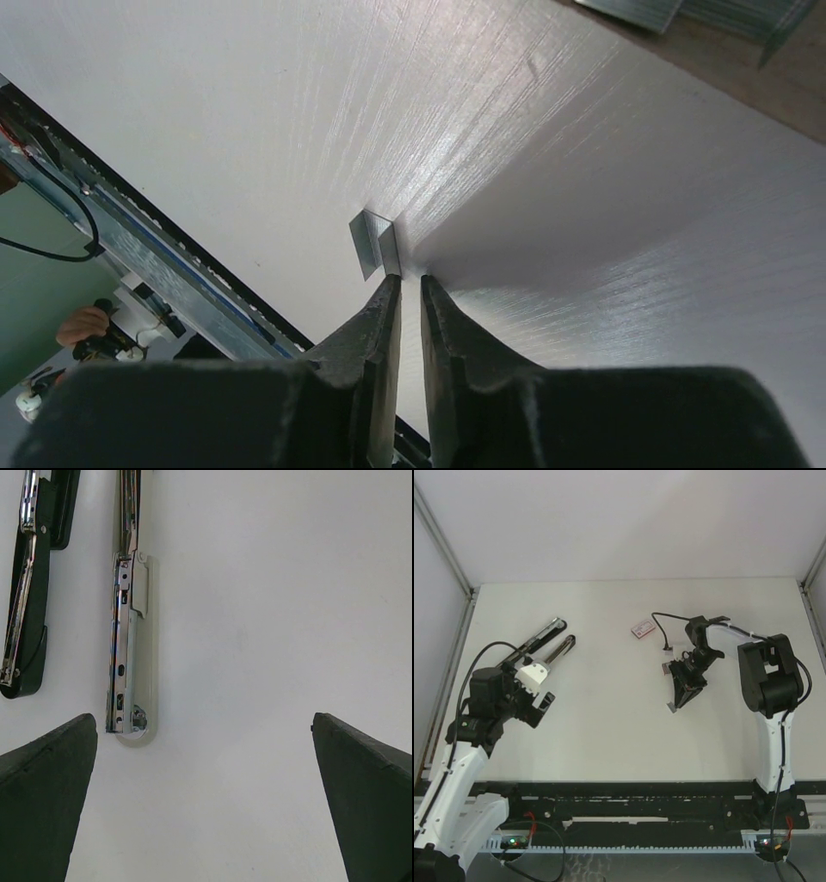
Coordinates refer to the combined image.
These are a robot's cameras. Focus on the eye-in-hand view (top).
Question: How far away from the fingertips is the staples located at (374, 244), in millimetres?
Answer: 20 millimetres

